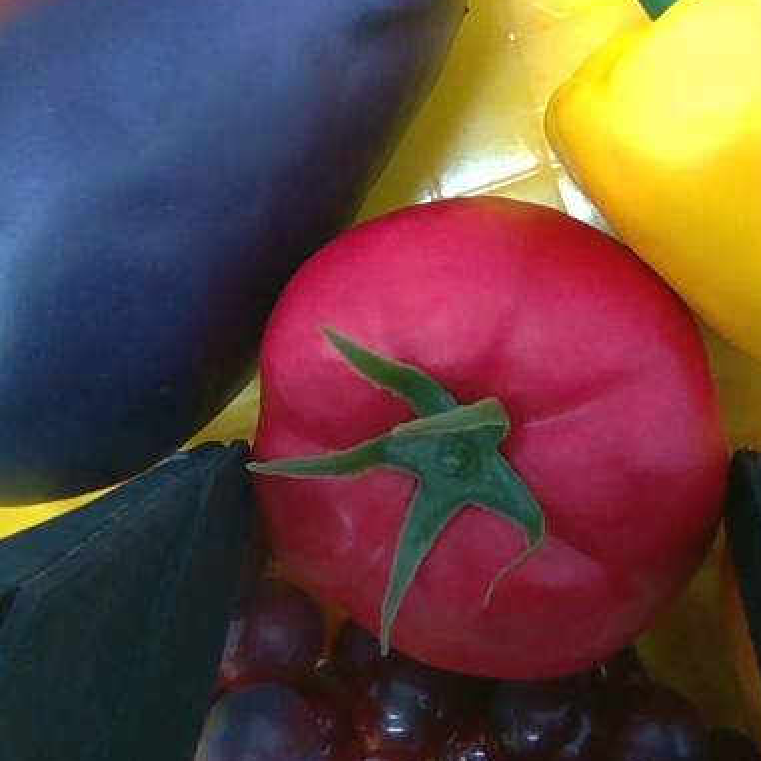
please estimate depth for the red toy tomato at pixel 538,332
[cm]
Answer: 12 cm
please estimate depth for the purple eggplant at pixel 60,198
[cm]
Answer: 12 cm
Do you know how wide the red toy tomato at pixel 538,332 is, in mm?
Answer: 71 mm
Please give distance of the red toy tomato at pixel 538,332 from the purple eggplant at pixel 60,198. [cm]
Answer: 7 cm
